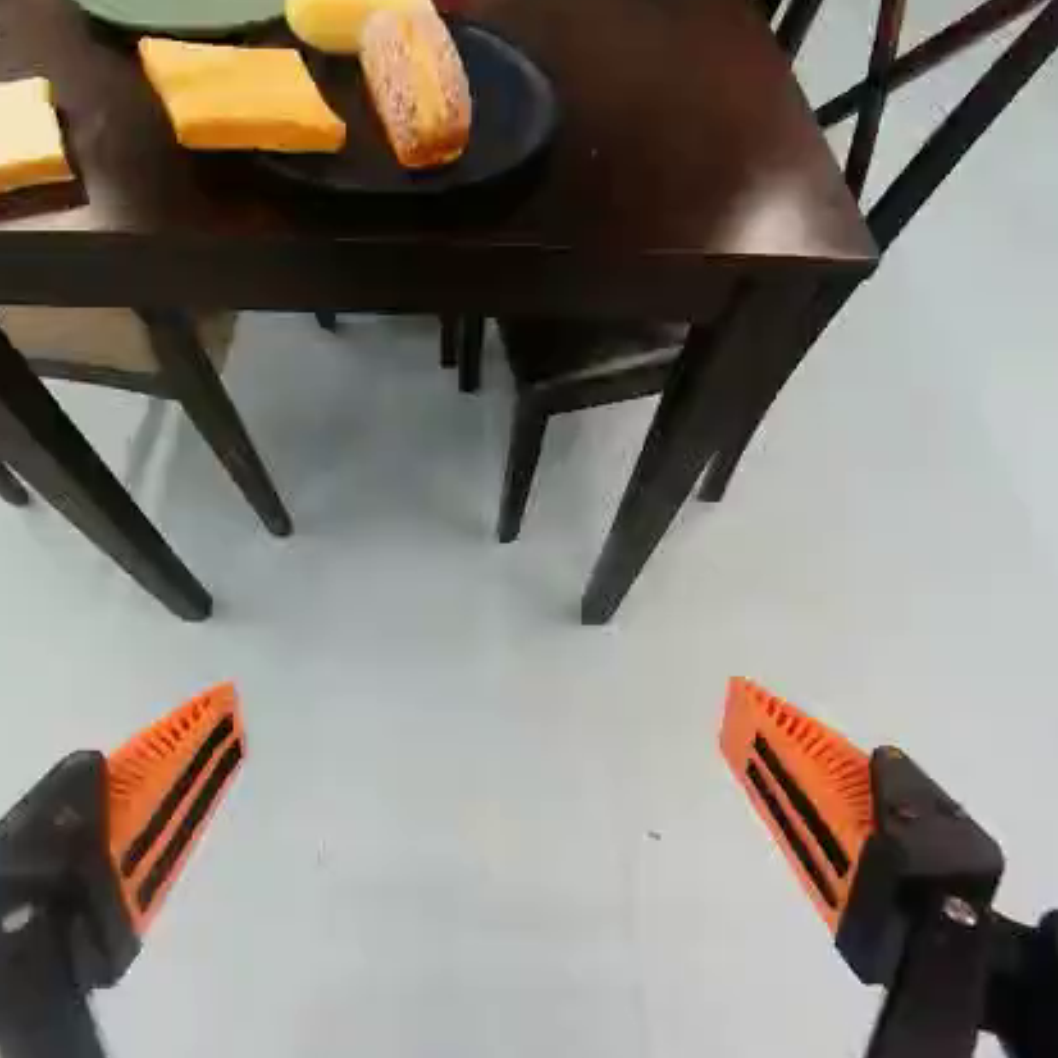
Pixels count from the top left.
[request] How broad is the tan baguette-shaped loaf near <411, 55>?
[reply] 6.3 centimeters.
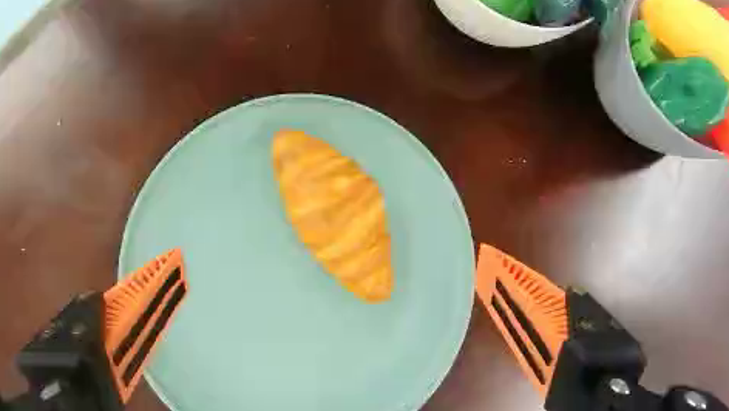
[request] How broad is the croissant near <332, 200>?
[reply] 6.7 centimeters.
